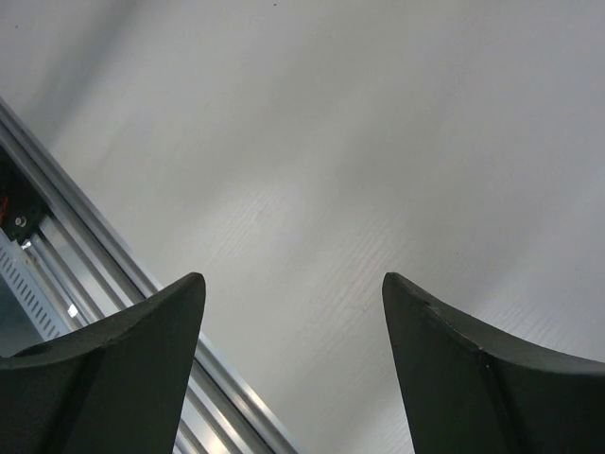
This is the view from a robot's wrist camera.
Operator: whats closer to the camera the spot at (202,251) or the spot at (89,211)
Robot: the spot at (202,251)
Operator: I need the actual distance from the spot at (525,223) to the spot at (495,123), not the on-screen one. (Unit: centimeters)
Robot: 8.4 centimetres
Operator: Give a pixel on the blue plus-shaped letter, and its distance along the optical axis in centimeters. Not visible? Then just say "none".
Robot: none
Operator: Find the real distance, not the image one, between the spot at (203,77) and the table located at (312,113). (Unit: centimeters)
Not visible? Then just say "none".
Robot: 14.4 centimetres
